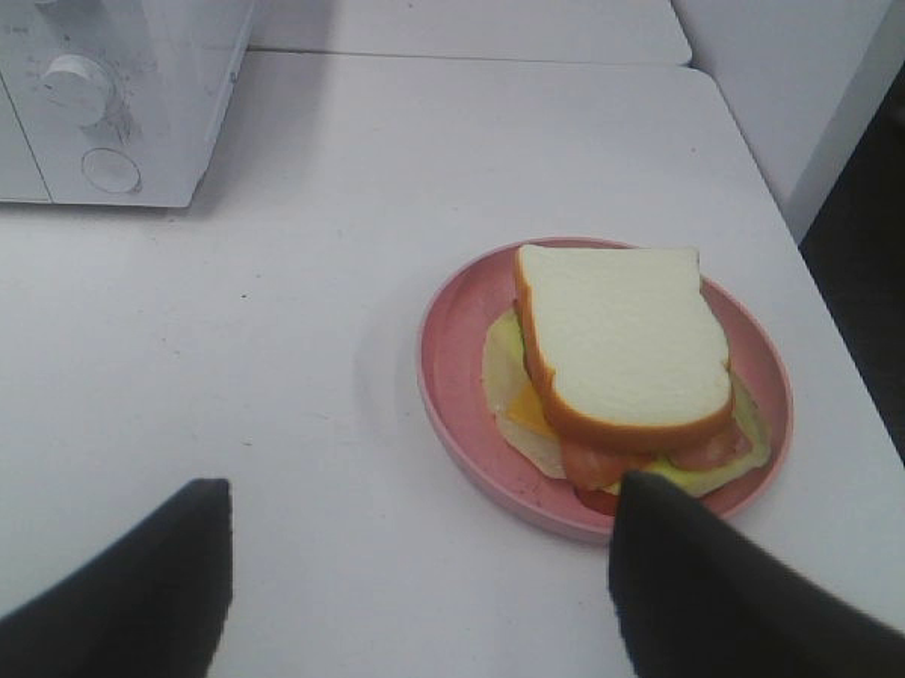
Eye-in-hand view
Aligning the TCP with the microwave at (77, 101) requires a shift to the left.
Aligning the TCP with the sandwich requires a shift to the right.
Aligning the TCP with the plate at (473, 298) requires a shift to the right.
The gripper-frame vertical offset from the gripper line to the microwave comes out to 0.042m up.
